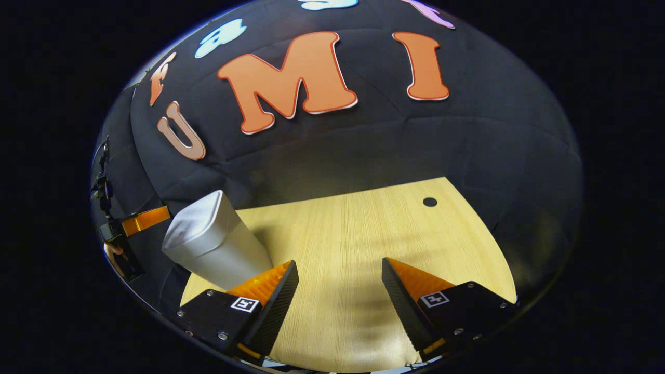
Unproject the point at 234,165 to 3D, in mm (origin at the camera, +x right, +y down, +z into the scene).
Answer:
(-382, -113, 555)

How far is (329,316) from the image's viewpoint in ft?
0.950

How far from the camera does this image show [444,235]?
1.354ft

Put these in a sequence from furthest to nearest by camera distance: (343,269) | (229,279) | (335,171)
(335,171) → (343,269) → (229,279)

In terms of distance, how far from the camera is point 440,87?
1.132 ft

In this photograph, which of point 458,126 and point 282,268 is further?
point 458,126

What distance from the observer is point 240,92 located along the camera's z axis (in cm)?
34.8

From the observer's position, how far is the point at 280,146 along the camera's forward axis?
0.510 metres

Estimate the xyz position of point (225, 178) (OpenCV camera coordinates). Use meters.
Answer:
(-0.457, -0.061, 0.594)

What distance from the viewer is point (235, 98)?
0.361 meters

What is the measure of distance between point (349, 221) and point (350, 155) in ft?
0.848

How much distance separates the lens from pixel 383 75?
1.127 ft

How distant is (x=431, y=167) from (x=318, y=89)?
535mm

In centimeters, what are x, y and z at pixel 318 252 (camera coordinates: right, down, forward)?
(-4.7, 21.5, 48.5)

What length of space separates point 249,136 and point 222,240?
380mm

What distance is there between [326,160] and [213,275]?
525mm

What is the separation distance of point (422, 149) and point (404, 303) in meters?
0.593

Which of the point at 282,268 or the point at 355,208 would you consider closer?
the point at 282,268

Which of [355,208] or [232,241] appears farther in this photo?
[355,208]

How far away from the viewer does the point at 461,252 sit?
1.116 feet

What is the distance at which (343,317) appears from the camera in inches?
11.10

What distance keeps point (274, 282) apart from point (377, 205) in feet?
1.784

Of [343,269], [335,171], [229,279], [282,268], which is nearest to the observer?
[282,268]
